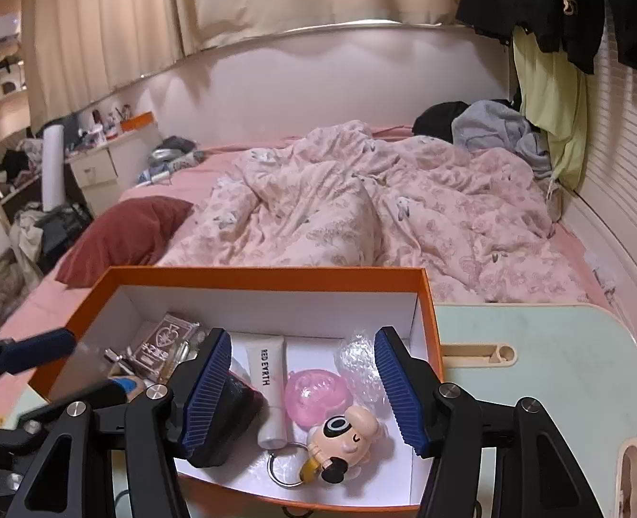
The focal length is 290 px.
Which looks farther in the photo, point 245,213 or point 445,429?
point 245,213

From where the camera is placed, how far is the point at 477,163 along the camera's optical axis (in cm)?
88.4

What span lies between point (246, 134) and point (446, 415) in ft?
5.020

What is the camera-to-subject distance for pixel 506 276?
1.555 feet

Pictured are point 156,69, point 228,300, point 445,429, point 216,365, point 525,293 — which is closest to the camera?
point 445,429

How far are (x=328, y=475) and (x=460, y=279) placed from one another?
0.500 metres

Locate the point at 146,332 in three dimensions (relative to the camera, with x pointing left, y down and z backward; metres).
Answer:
(0.155, 0.067, -0.226)

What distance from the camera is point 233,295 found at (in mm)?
195

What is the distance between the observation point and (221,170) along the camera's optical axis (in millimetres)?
1232

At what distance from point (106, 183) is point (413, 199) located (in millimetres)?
1433

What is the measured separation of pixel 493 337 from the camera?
0.619 feet

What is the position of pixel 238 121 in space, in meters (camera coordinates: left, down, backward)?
(0.401, -0.698, -1.335)

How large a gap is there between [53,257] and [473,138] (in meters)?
2.171

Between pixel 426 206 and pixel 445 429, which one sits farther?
pixel 426 206

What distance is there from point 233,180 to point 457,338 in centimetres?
85.2

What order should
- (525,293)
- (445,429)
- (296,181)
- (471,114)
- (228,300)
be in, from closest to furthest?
(445,429)
(228,300)
(525,293)
(296,181)
(471,114)

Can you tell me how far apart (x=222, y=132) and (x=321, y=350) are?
1476mm

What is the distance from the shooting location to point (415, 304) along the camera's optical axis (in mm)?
177

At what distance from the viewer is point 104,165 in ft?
3.674

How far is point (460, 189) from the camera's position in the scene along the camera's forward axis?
745mm

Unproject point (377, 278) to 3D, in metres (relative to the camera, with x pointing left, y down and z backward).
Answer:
(-0.035, 0.011, -0.170)

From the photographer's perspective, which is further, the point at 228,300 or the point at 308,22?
the point at 308,22

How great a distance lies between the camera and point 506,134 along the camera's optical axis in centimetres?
83.2
